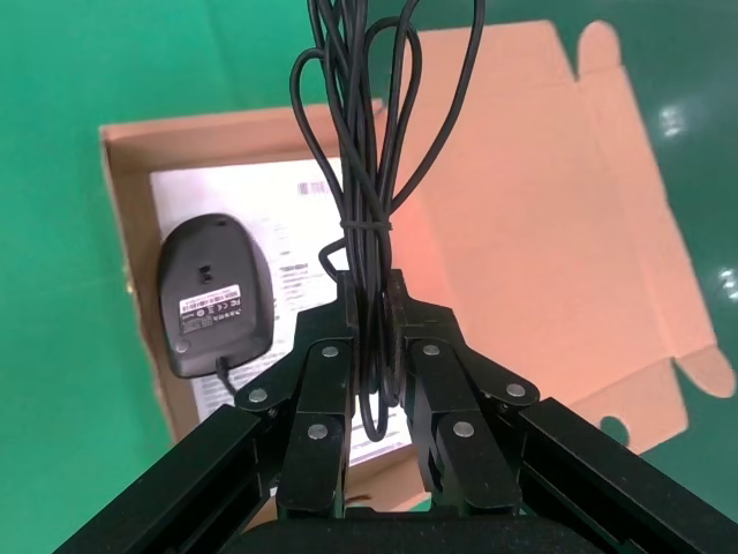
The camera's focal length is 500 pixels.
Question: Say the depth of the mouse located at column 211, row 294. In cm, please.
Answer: 27.3 cm

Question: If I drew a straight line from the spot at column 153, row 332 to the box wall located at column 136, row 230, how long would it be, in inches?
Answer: 2.4 in

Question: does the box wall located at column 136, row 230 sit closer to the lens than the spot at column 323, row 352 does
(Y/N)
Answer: N

